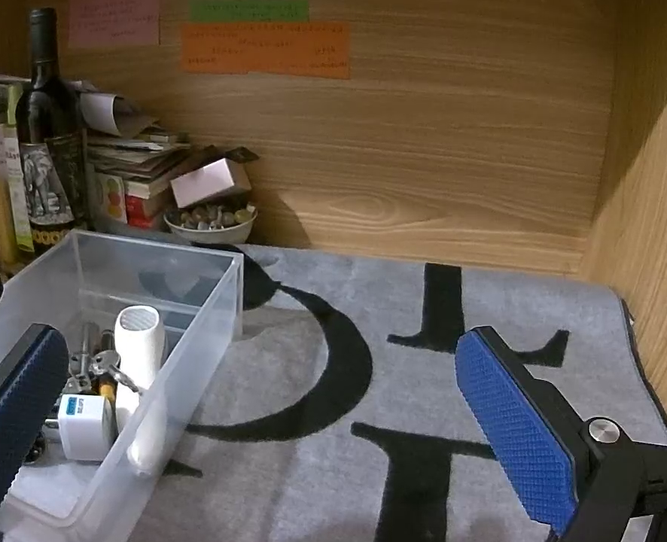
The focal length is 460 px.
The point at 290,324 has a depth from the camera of 41.1 cm.
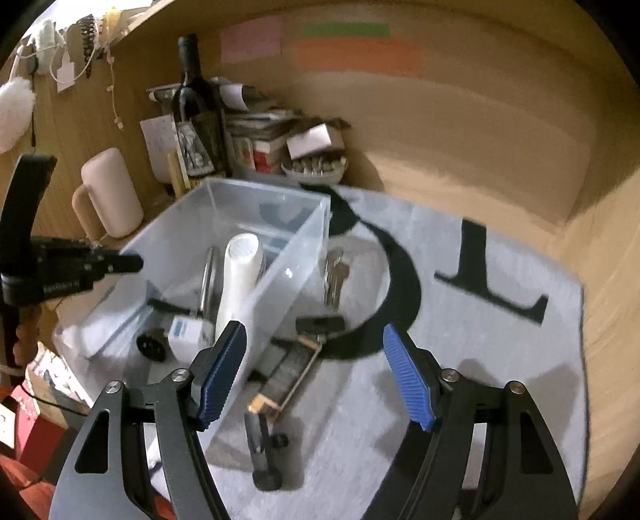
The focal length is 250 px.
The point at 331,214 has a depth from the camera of 33.4 cm.
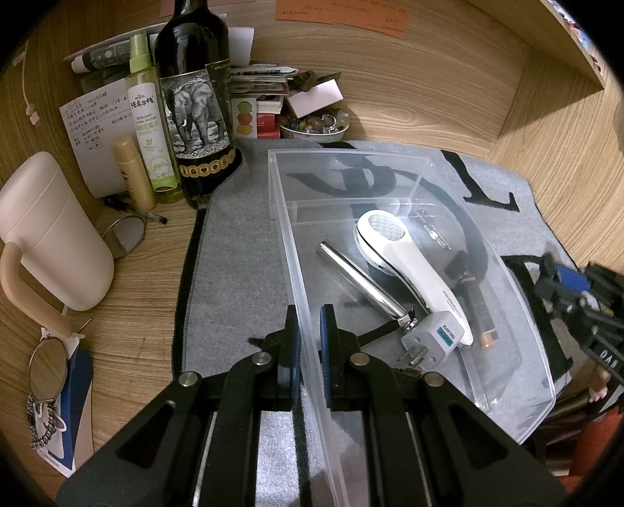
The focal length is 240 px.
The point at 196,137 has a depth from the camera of 18.0 cm.
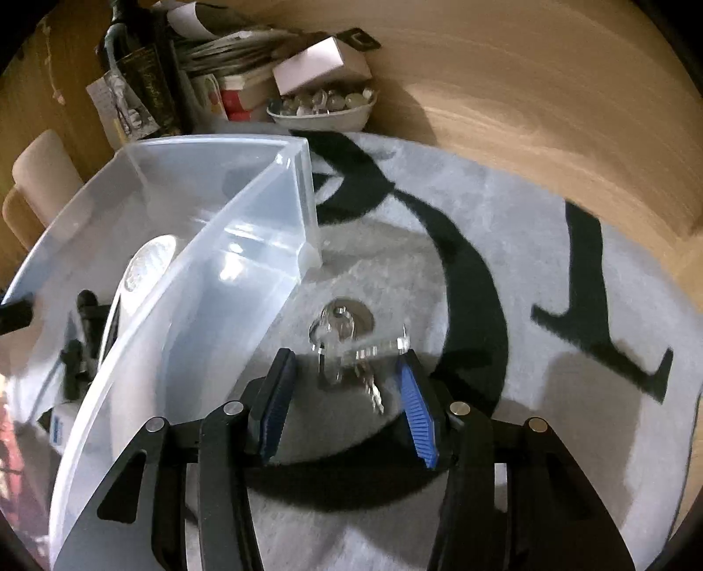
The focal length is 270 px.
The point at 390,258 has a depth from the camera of 15.2 cm.
